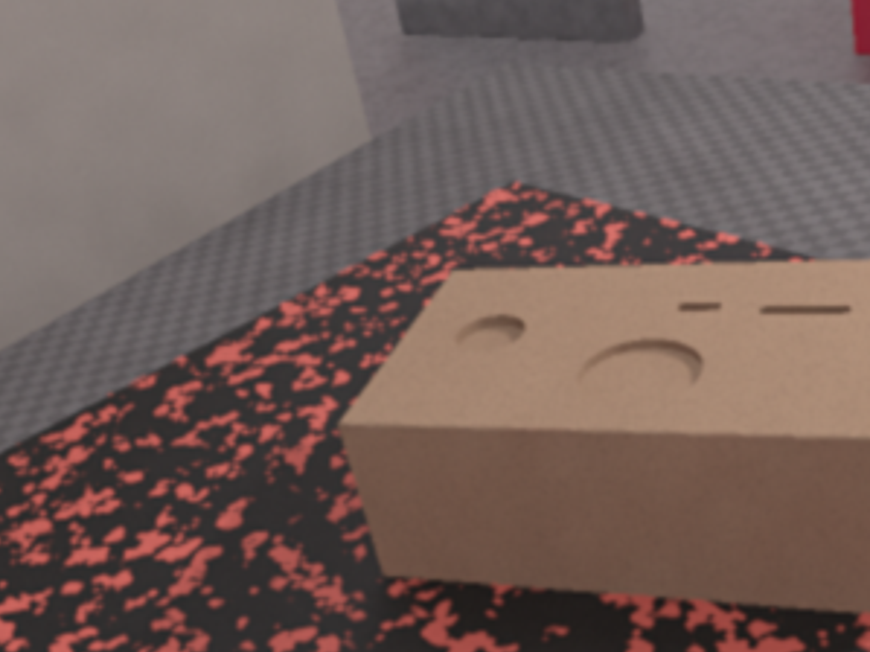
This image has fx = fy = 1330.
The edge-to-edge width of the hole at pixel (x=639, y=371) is 1.4 inches.
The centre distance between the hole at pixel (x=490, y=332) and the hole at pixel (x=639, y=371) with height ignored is 2.3 inches.
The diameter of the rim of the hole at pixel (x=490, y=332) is 0.9 inches.
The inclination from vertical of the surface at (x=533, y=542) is 0 deg.
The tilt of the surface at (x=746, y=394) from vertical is 90 deg.
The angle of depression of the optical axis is 27 deg.
